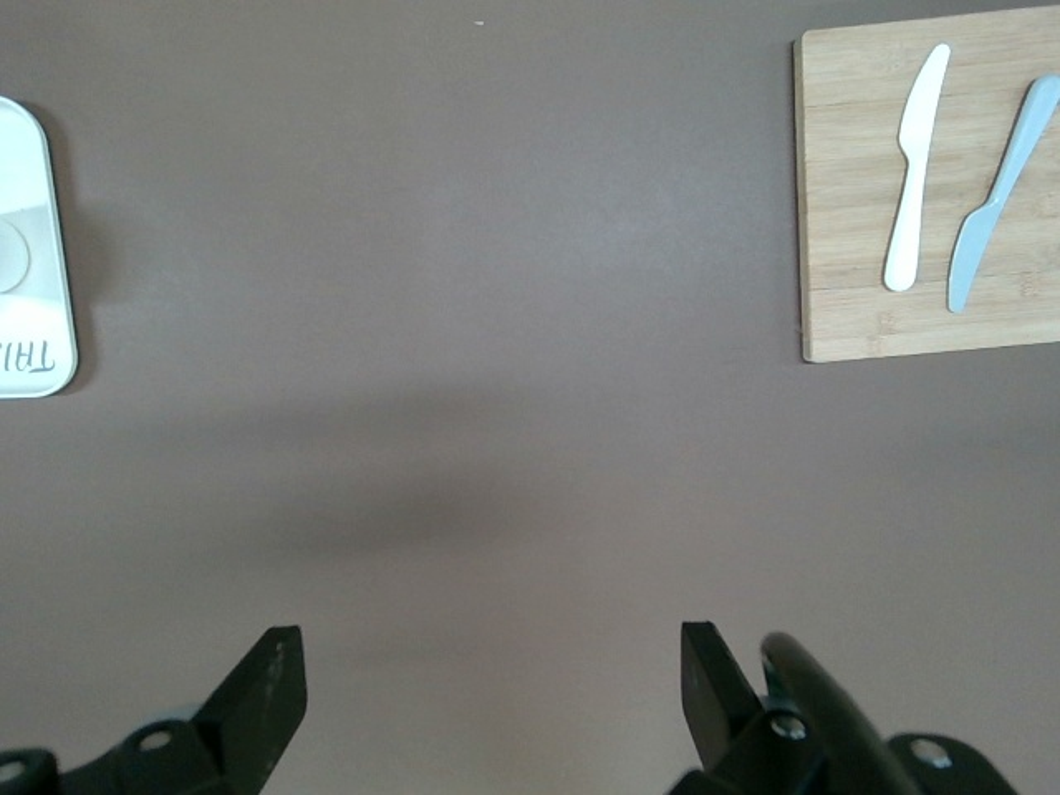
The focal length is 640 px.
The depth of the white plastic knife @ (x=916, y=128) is 46.0 cm.
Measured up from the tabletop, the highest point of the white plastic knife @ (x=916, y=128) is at 1.8 cm.
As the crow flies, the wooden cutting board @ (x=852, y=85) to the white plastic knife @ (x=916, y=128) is 5.7 cm.
